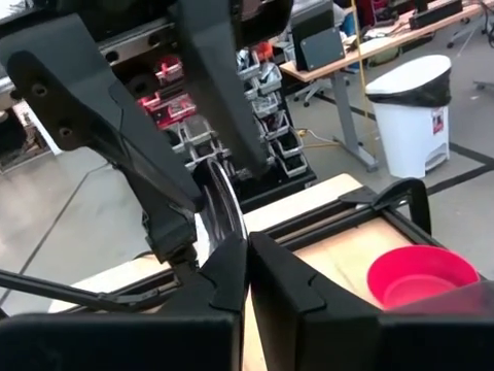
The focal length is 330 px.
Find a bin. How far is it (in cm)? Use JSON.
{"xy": [409, 93], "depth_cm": 174.2}
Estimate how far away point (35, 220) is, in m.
3.852
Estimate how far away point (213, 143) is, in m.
2.205
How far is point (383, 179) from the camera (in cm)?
209.8
